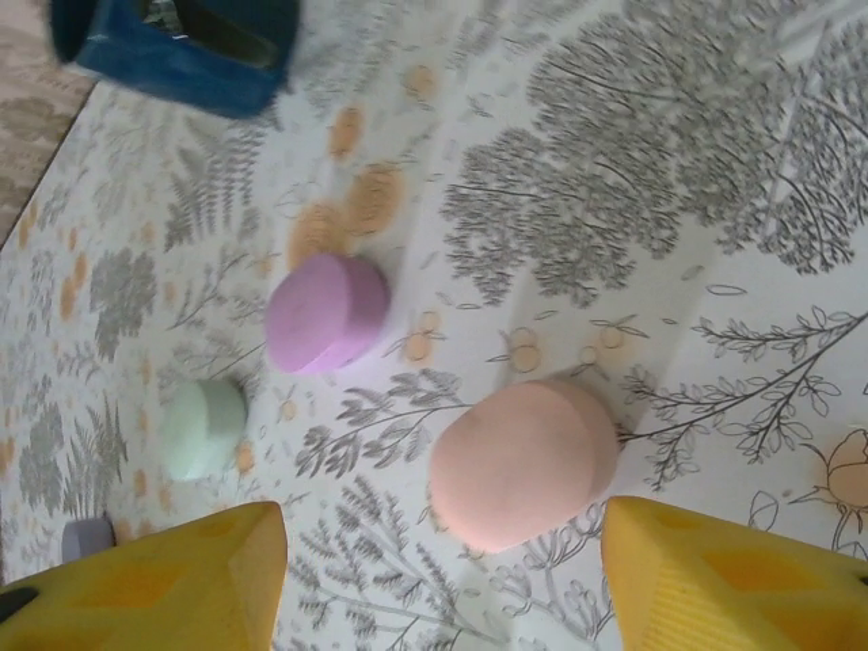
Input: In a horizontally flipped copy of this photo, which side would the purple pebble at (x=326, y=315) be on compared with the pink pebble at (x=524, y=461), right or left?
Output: Right
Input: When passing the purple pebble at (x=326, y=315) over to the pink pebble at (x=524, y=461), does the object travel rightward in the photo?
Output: Yes
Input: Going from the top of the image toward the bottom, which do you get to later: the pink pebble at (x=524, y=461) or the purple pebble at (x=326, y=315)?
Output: The pink pebble
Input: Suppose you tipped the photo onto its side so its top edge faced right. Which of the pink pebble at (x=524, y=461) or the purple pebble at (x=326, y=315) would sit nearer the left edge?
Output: The pink pebble
